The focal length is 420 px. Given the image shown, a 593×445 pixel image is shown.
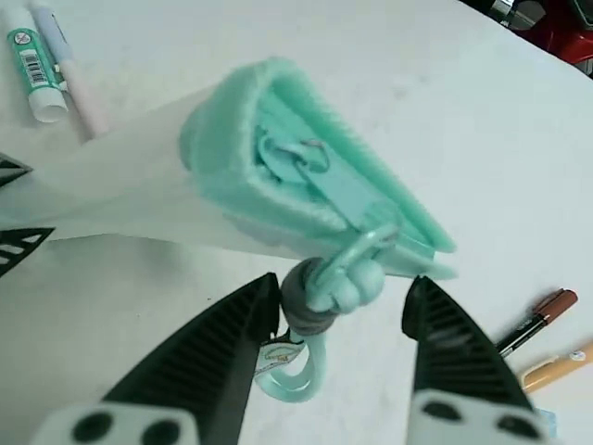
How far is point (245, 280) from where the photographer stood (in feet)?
0.883

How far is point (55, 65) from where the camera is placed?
268 millimetres

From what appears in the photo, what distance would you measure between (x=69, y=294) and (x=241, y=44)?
0.212 m

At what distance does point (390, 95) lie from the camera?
1.137 feet

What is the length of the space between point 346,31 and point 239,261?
0.718 ft

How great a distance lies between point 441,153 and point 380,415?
206 mm

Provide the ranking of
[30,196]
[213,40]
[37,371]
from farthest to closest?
[213,40], [37,371], [30,196]

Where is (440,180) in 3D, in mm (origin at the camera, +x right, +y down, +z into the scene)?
(110, -34, 335)

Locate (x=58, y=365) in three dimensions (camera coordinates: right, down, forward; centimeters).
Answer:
(-13.1, 7.7, 22.4)

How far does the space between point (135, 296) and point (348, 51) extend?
0.825 feet

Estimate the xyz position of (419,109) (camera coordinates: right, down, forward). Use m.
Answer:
(0.097, -0.095, 0.351)

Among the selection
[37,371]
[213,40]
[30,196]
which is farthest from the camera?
[213,40]

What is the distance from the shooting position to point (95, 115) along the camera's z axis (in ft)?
0.880

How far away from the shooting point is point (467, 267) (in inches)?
12.49

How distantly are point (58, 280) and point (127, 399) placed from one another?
18.7cm

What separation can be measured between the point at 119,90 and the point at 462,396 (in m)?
0.279

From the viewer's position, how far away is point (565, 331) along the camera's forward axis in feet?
1.062

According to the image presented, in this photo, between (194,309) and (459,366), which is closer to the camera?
(459,366)

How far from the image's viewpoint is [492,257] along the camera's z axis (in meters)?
0.326

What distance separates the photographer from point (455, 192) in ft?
1.100

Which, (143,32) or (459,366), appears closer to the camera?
(459,366)

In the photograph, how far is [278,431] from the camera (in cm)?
24.6
